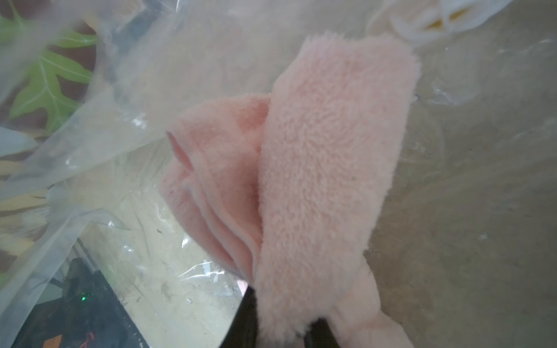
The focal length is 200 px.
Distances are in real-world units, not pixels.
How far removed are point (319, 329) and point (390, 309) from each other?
0.097 metres

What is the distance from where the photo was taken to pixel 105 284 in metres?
0.298

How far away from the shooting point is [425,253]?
122mm

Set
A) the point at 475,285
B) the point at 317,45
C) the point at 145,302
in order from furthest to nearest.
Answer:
the point at 145,302, the point at 475,285, the point at 317,45

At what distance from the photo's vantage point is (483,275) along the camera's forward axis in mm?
109

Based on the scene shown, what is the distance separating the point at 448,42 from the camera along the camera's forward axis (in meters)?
0.128

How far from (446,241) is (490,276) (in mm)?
24

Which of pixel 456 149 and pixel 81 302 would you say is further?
pixel 81 302

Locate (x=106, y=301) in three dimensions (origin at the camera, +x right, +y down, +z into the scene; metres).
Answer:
(-0.250, 0.175, 0.286)

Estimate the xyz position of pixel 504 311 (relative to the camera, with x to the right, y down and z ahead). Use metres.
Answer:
(0.121, 0.068, 0.104)

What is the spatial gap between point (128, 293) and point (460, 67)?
412 mm

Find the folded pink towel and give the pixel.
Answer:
(325, 151)

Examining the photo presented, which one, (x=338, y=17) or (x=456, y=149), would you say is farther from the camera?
(x=338, y=17)

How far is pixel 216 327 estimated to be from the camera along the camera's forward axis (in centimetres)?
19.1

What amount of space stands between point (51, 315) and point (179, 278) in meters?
0.236

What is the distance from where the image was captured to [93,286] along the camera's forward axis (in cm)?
30.8

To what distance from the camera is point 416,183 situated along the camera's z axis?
0.421ft

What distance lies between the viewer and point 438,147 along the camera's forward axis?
125 millimetres
